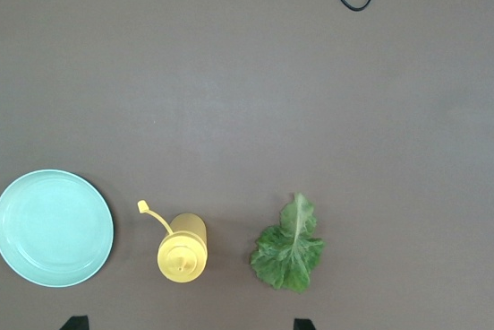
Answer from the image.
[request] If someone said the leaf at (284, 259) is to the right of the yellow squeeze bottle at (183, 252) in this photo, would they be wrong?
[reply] no
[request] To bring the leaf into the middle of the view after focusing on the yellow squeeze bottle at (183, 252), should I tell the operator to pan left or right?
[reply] right
